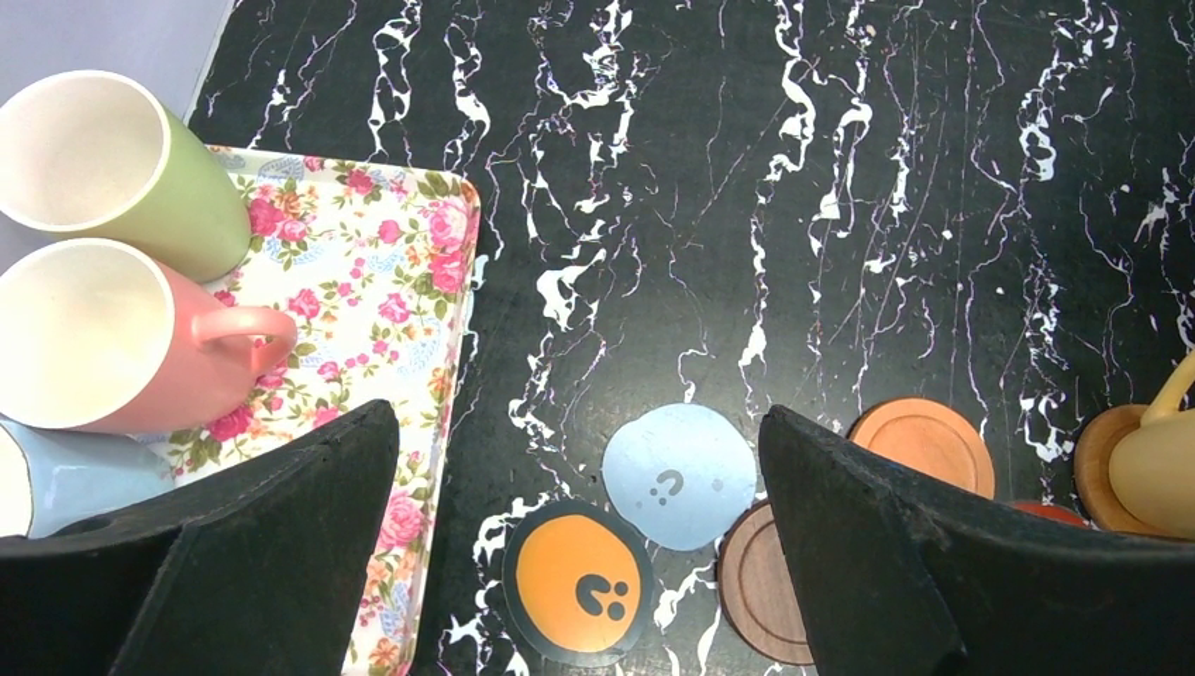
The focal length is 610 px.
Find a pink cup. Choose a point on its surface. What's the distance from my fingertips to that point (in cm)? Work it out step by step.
Where the fingertips would meet: at (576, 416), depth ≈ 14.9 cm
Pink cup: at (151, 386), depth ≈ 25.4 cm
Ahead = object depth - fingertip depth = 25.4 - 14.9 = 10.5 cm
Right of the fingertips ≈ -18.1 cm
Down from the fingertips ≈ 0.0 cm
Straight-line distance = √(ahead² + right² + down²) = √(10.5² + (-18.1)² + 0.0²) = 20.9 cm
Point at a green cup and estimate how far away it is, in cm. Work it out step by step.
Pixel: (110, 175)
Edges: (106, 237), (149, 93)
Apparent span = √((149 - 106)² + (237 - 93)²) = 150 px
Real span ≈ 7.1 cm
Distance from the camera = focal length · real span / apparent span = 610 · 7.1 / 150 = 28.9 cm
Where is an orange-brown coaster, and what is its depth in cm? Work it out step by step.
Pixel: (911, 430)
Edges: (867, 412), (991, 462)
Apparent span = √((991 - 867)² + (462 - 412)²) = 134 px
Real span ≈ 8.0 cm
Distance from the camera = focal length · real span / apparent span = 610 · 8.0 / 134 = 36.4 cm
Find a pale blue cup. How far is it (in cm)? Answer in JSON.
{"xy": [76, 475], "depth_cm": 25.7}
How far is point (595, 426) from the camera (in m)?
0.361
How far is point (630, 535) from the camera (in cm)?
34.7
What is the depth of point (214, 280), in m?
0.365
